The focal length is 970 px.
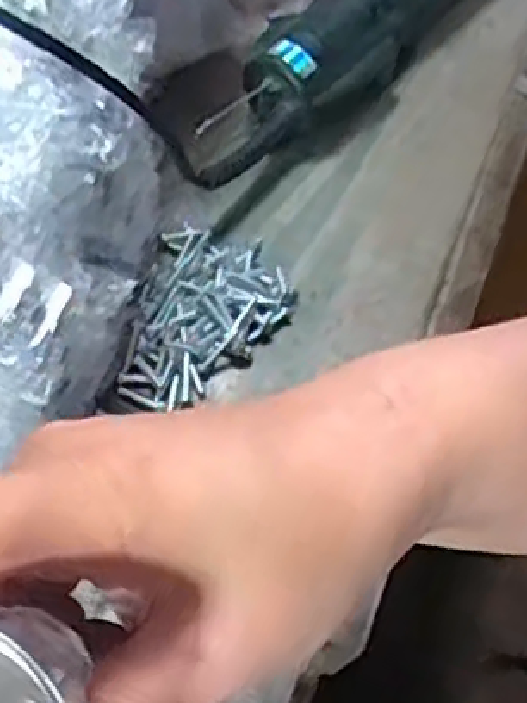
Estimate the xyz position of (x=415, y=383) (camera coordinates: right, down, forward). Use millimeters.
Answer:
(37, 8, 244)

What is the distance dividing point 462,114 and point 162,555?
37.6cm

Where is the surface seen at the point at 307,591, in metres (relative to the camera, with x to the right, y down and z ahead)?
(0.009, 0.052, 0.204)

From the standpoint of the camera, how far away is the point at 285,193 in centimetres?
48.0

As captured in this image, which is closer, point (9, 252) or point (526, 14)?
point (9, 252)

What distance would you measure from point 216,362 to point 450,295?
0.112 meters

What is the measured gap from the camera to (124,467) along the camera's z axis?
19.1cm

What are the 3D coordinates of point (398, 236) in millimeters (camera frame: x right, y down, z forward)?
(61, -50, 460)

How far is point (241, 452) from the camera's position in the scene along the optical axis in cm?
20.4

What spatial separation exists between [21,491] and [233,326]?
0.242 meters

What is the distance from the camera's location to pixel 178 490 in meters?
0.192

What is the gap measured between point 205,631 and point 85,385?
199 millimetres

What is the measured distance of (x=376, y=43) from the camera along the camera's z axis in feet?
1.598

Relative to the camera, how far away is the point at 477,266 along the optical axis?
455mm

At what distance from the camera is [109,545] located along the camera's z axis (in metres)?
0.185

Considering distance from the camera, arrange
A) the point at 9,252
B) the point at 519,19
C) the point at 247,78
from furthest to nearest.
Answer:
1. the point at 519,19
2. the point at 247,78
3. the point at 9,252

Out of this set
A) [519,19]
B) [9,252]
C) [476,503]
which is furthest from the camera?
[519,19]

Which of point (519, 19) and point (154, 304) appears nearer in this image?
point (154, 304)

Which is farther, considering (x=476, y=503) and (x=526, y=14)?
(x=526, y=14)

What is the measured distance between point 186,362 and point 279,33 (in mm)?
176

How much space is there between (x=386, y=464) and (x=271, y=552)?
0.038 metres

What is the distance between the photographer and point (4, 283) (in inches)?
12.94

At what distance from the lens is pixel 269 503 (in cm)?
19.9
